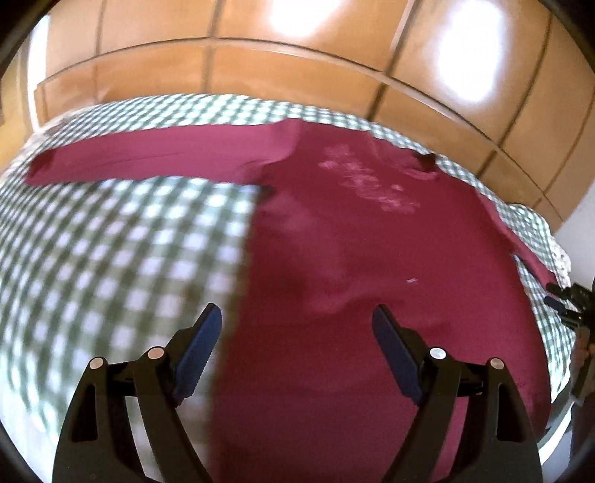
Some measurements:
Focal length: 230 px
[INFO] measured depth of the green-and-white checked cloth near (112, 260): 14 cm.
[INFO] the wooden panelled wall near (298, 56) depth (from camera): 35 cm.
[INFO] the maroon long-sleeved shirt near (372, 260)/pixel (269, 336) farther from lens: The maroon long-sleeved shirt near (372, 260).
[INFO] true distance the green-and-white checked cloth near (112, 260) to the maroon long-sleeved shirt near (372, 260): 22 cm.
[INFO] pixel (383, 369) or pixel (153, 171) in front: Pixel (383, 369).
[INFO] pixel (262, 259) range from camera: 17 cm.
